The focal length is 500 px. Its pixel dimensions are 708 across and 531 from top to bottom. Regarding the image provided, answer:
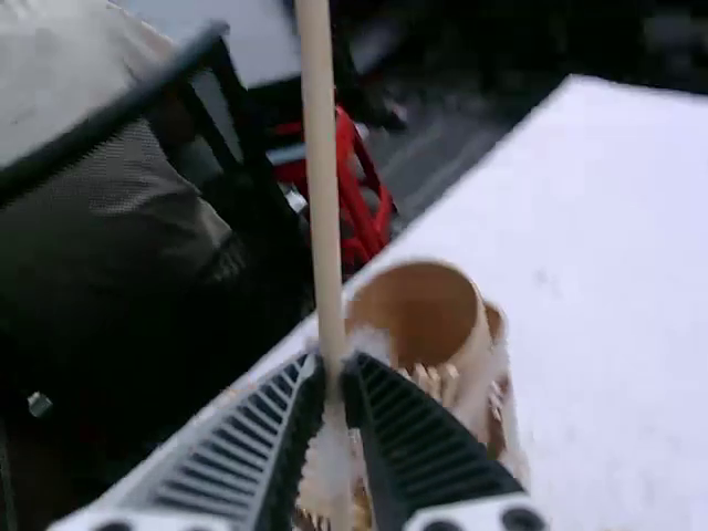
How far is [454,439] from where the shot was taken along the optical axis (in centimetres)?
9.5

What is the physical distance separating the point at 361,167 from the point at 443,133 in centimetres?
44.5

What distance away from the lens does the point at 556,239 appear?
0.48 meters

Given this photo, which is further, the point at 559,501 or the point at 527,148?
the point at 527,148

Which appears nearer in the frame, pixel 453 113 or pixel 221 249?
pixel 221 249

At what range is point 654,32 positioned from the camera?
1592 mm

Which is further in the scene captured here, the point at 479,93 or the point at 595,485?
the point at 479,93

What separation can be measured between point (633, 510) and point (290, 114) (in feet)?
3.72

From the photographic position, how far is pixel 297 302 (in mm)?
783

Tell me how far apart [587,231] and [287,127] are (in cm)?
94.9

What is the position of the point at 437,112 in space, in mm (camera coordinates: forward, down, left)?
(1918, -591, -321)

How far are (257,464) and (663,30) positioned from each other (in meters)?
1.95

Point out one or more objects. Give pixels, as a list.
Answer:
- mesh-backed office chair (116, 221)

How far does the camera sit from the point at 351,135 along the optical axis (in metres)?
1.40

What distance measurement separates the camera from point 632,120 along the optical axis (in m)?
0.56

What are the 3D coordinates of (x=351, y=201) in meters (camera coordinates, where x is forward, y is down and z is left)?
(1.335, -0.173, 0.006)

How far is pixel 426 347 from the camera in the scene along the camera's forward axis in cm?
28.8

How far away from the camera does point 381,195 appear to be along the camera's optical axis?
1507mm
